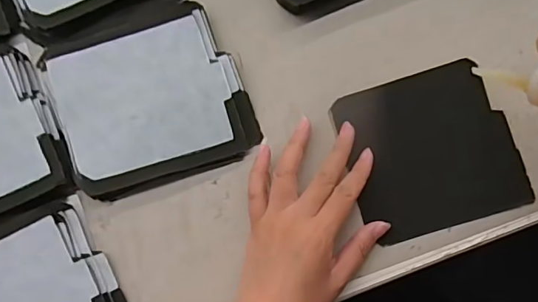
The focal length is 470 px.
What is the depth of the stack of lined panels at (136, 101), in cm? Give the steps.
Endpoints: (60, 126), (236, 68)
Physical size: about 15.4 cm
Apparent size = sqrt((236 - 60)^2 + (126 - 68)^2) = 185 px
Depth = focal length * physical size / apparent size = 470 * 15.4 / 185 = 39.1 cm
